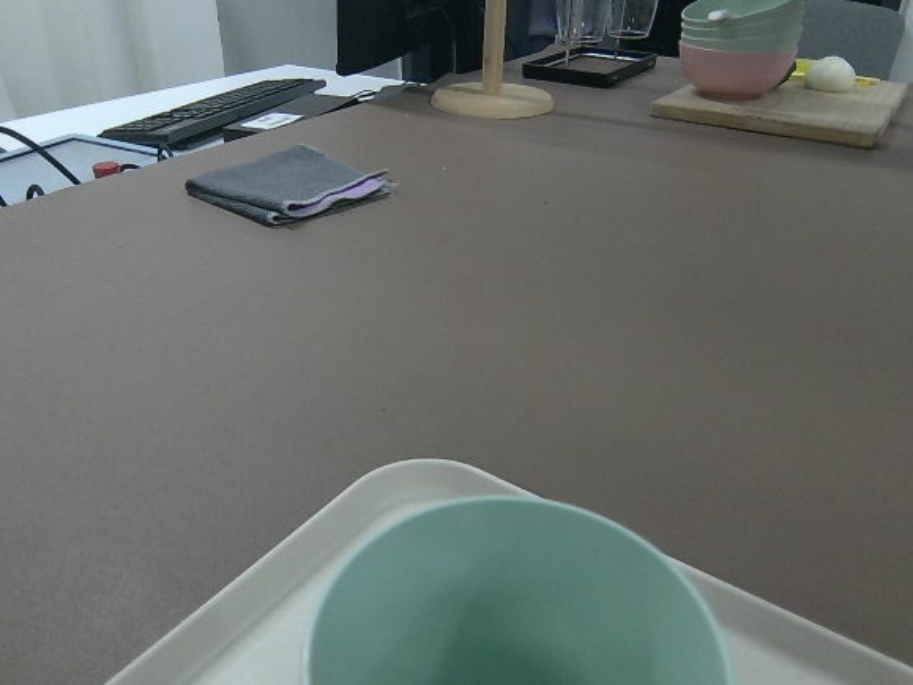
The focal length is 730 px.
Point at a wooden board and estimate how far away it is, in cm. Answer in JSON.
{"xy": [852, 117], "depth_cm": 79.3}
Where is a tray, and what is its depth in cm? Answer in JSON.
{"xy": [238, 646], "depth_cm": 22.7}
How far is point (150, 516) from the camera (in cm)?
27.7
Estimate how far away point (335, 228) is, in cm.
53.8
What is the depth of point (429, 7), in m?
1.09
